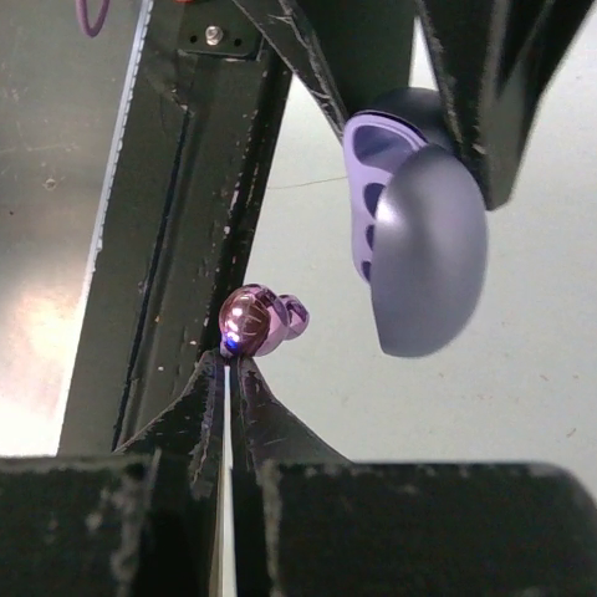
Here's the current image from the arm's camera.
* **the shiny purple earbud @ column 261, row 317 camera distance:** 13 cm
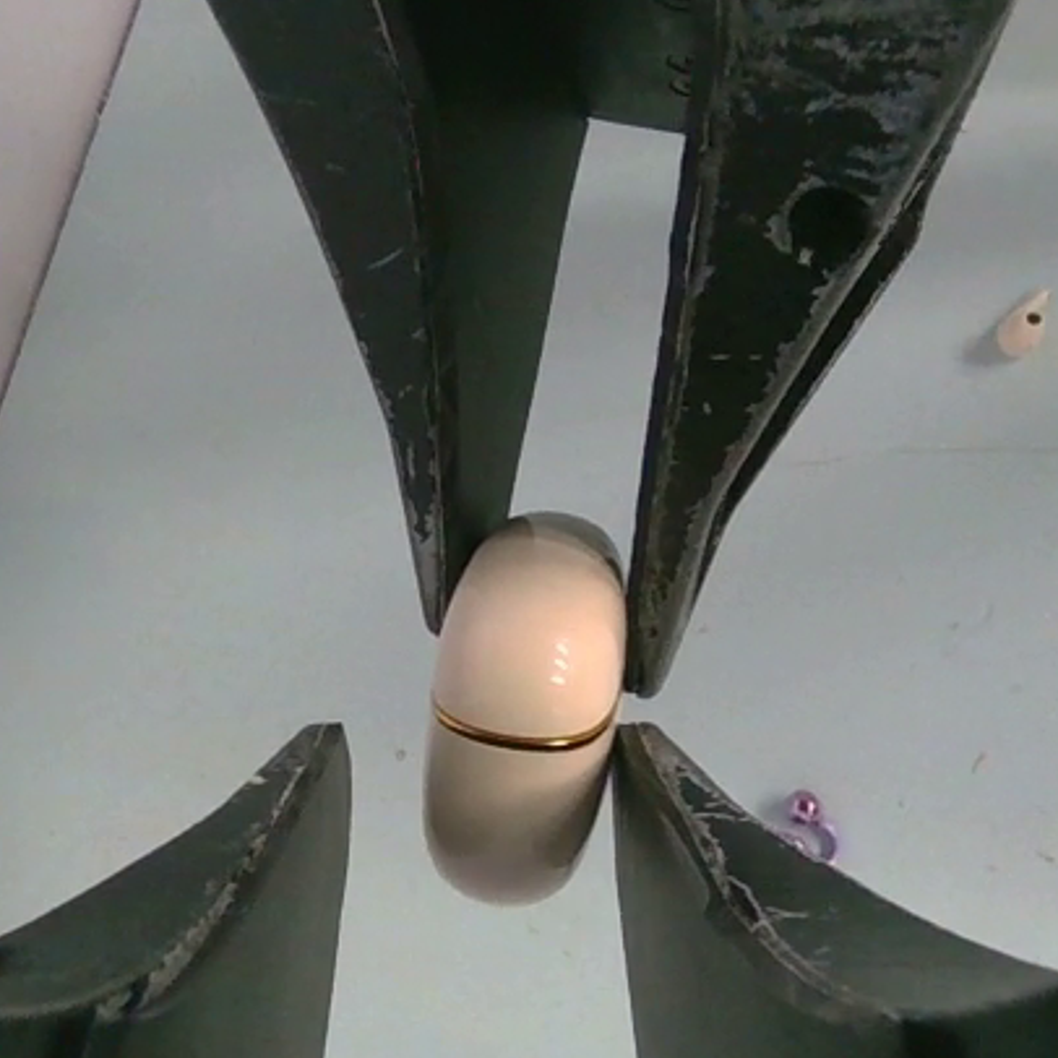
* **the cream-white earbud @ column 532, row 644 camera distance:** 13 cm
